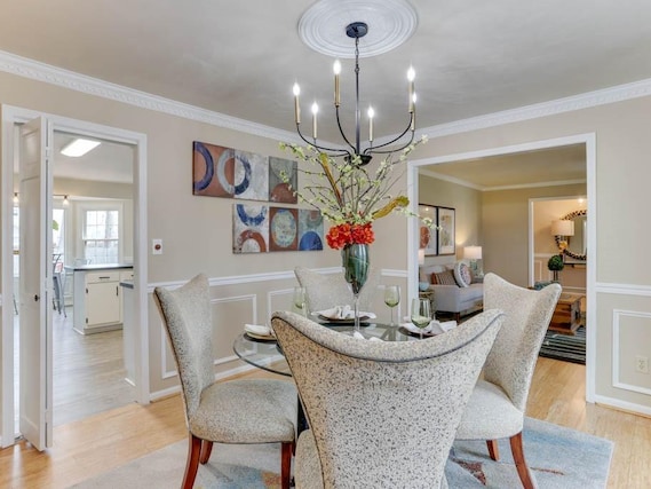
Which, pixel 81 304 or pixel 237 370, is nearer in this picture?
pixel 237 370

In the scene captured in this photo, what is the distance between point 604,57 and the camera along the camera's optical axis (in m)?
2.41

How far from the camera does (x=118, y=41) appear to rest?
2.16 meters

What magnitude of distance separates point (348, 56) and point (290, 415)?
2.04 meters

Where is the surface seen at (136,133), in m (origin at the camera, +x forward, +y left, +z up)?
(2.95, 1.46, 0.86)

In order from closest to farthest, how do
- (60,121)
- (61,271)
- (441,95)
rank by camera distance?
1. (60,121)
2. (441,95)
3. (61,271)

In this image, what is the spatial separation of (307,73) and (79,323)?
4702mm

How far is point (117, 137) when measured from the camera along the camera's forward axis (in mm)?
2844

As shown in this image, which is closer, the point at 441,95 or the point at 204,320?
the point at 204,320

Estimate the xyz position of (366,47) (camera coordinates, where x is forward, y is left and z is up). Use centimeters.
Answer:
(223, -24, 114)

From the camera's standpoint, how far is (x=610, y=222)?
117 inches

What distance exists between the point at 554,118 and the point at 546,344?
2.65m

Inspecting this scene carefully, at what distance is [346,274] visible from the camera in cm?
214

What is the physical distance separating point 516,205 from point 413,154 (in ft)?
16.4

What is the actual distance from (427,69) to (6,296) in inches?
120

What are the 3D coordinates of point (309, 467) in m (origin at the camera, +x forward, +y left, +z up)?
(1.33, 0.06, -0.77)

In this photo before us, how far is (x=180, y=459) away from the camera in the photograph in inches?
87.6

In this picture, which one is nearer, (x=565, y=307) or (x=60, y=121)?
(x=60, y=121)

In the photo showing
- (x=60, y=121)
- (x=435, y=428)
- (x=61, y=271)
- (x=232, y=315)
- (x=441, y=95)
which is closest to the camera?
(x=435, y=428)

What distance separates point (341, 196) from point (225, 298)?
1.82 metres

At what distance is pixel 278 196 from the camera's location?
394 centimetres

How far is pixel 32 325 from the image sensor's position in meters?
2.41

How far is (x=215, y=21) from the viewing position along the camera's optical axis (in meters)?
1.96
